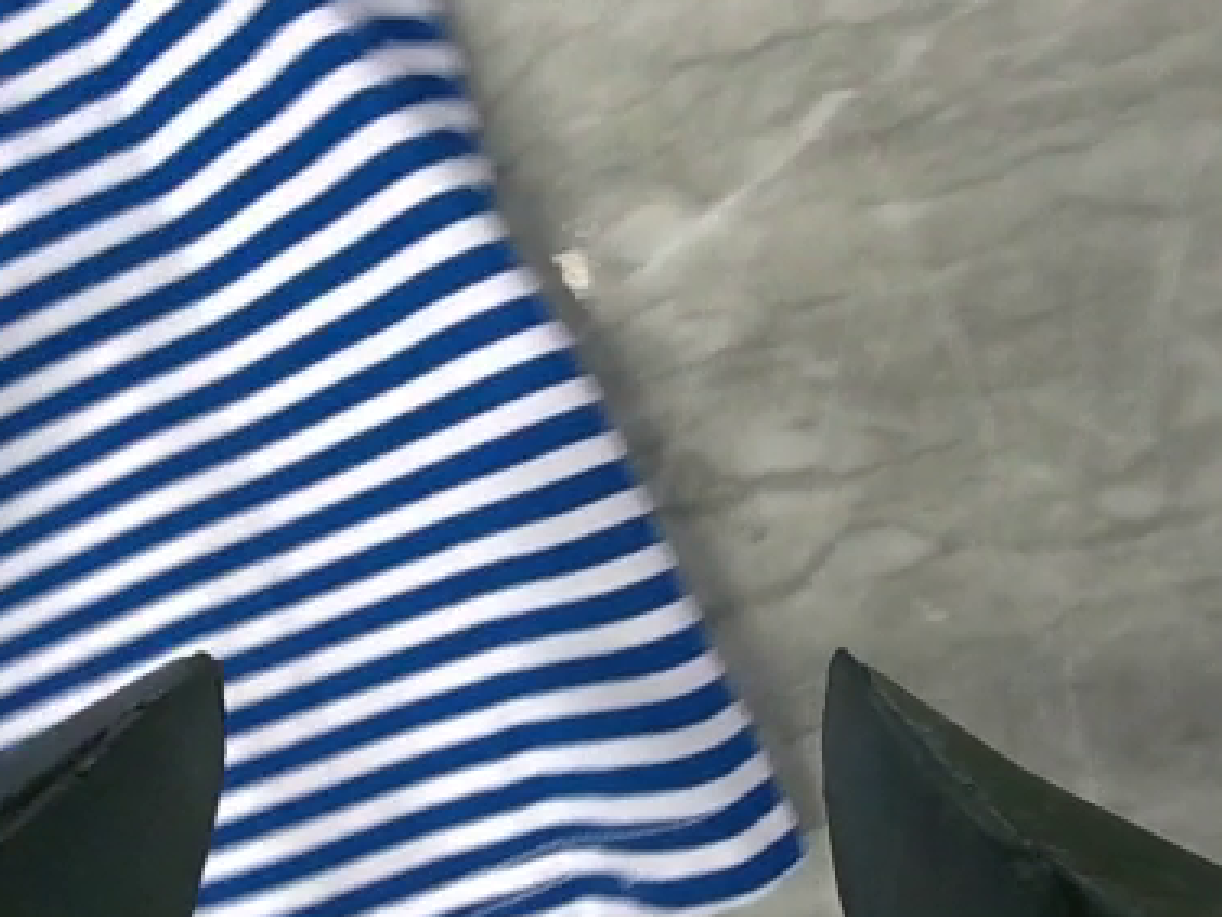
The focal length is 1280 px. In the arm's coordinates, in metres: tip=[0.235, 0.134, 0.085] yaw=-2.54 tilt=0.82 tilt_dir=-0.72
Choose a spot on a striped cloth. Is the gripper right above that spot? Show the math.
Striped cloth: at (21, 313)
Where the gripper would land: (642, 613)
Offset right in the image ~ -0.118 m
Offset up in the image ~ 0.053 m
Image right, in the arm's axes = (cos(yaw), sin(yaw)) = (cos(-2.54), sin(-2.54)) = (-0.824, -0.566)
Image up, in the arm's axes = (-sin(yaw), cos(yaw)) = (0.566, -0.824)
Move = offset right * image right + offset up * image up = -0.118 * (-0.824, -0.566) + 0.053 * (0.566, -0.824) = (0.127, 0.023) m
Target = tip + move = (0.235, 0.134) + (0.127, 0.023) = (0.362, 0.157) m
Length of the move = sqrt(0.127**2 + 0.023**2) = 0.129 m
Lined up (within 0.02 m)? 0.129 >= 0.02, so no
